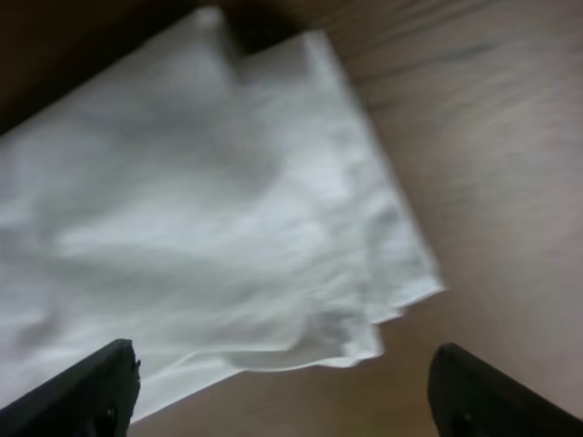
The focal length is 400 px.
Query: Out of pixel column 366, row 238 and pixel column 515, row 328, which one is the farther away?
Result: pixel column 515, row 328
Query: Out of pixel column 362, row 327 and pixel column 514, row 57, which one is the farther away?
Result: pixel column 362, row 327
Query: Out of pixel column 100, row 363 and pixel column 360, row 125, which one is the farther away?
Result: pixel column 360, row 125
